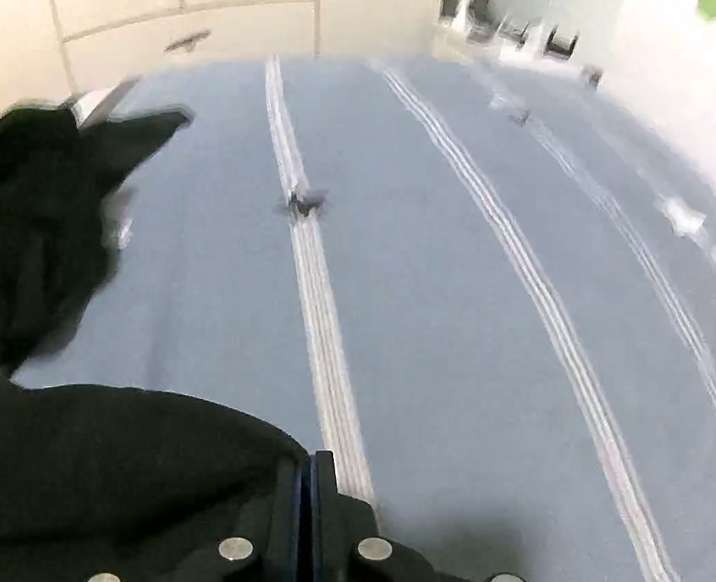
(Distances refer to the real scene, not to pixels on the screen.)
Straight-line distance, the spot at pixel (346, 512) to the spot at pixel (308, 173): 37.1 cm.
The distance from the camera to the spot at pixel (421, 89) is 60.9 cm.
Weighing the spot at pixel (170, 540) against the spot at pixel (591, 346) for camera distance, the nearer is the spot at pixel (170, 540).
In the real scene, the spot at pixel (421, 89) and the spot at pixel (591, 346) are separated by 47.6 cm, point to point.
Weighing the spot at pixel (457, 436) against the spot at pixel (308, 173) for camera distance, the nearer is the spot at pixel (457, 436).
From the look of it, the spot at pixel (346, 512) is 8.5 cm from the camera.
